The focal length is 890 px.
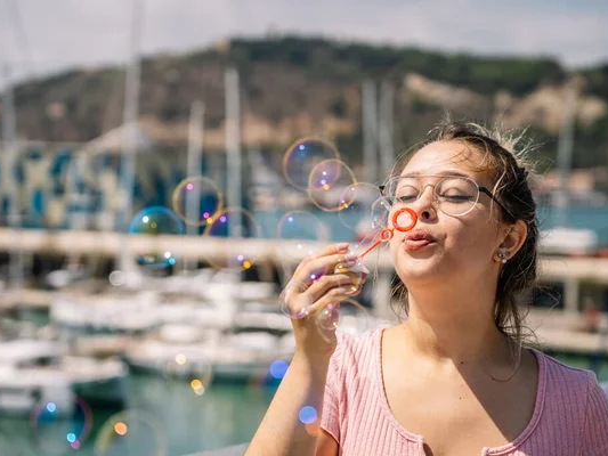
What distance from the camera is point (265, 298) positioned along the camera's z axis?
25.6 metres

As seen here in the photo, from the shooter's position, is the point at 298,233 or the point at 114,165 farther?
the point at 114,165

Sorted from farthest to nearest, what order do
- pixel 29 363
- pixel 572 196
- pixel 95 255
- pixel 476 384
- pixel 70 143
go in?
1. pixel 70 143
2. pixel 572 196
3. pixel 95 255
4. pixel 29 363
5. pixel 476 384

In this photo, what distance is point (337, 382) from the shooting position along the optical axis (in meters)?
1.94

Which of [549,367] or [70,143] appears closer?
[549,367]

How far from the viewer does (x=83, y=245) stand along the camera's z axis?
39944 millimetres

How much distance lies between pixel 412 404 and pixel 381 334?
8.2 inches

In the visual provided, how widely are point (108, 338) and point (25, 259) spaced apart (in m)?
17.9

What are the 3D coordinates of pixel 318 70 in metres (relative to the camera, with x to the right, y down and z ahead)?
(1.30, -13.87, 78.07)

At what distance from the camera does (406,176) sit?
6.38 feet

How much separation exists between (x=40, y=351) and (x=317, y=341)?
20255mm

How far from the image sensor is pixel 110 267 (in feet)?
125

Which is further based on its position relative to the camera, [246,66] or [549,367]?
[246,66]

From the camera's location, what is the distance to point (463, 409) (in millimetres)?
1908

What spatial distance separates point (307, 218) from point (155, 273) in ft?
90.1

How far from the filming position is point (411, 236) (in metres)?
1.85

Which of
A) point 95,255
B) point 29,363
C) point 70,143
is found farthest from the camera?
point 70,143

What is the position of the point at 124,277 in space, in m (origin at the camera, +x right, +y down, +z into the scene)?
(-5.50, 1.52, 27.27)

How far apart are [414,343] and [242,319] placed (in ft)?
71.6

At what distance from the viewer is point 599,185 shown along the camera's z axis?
4822 centimetres

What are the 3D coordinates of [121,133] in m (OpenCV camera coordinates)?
(-6.89, -3.55, 33.52)

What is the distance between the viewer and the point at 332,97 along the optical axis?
2934 inches

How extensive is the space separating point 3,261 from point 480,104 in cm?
3604
